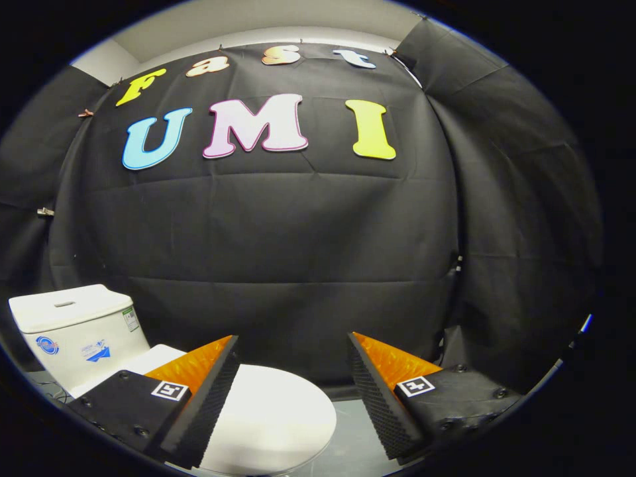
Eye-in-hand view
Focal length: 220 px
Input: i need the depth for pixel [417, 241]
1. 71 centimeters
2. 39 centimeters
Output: 1.
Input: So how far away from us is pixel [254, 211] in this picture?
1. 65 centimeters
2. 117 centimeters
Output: 1.
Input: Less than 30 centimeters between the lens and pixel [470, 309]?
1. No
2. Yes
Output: 1.
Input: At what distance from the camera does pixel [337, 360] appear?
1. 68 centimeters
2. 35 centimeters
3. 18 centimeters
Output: 1.
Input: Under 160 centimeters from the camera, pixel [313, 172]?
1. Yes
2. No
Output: 1.
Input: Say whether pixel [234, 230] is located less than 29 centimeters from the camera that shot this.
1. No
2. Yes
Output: 1.
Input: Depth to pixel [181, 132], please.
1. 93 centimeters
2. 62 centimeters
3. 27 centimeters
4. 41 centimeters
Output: 2.
